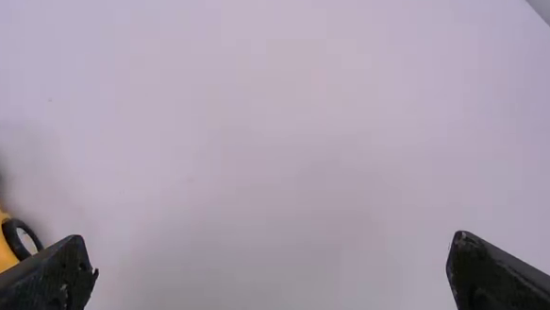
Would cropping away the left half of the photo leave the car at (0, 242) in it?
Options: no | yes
no
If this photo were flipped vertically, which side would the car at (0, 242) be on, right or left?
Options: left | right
left
